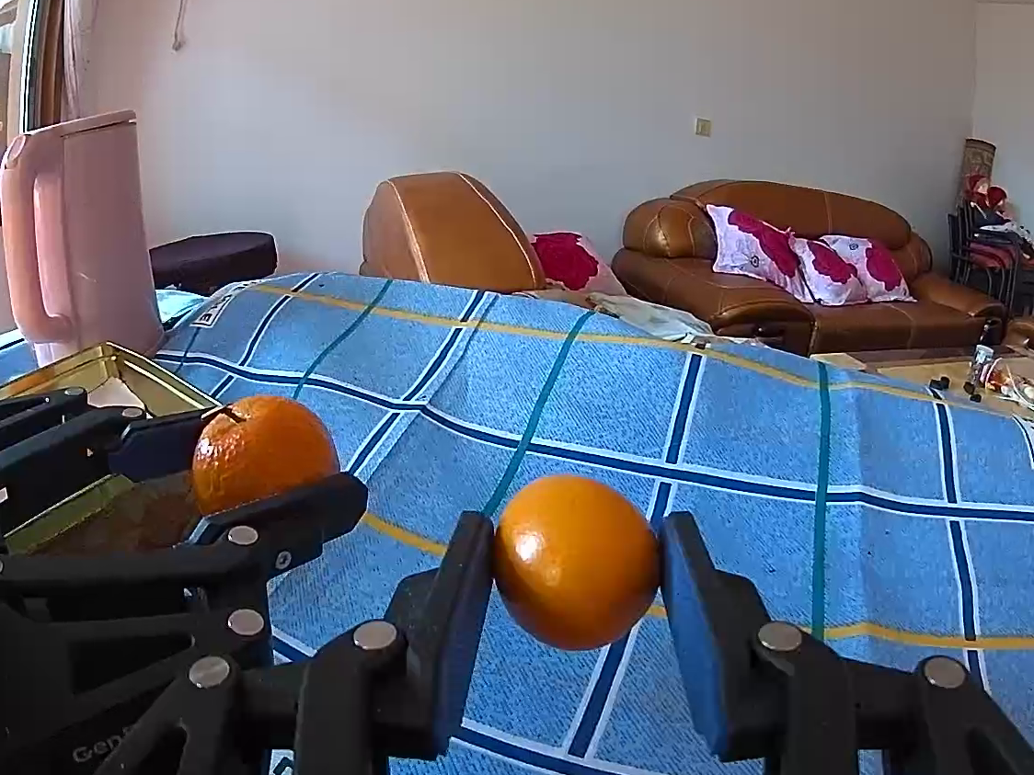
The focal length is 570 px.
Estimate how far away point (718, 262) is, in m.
2.260
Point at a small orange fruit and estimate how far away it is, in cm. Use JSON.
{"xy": [577, 564], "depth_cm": 10.3}
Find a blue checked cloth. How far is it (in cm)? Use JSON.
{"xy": [889, 518], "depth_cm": 24.1}
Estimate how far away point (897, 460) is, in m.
0.263
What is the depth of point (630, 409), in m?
0.301
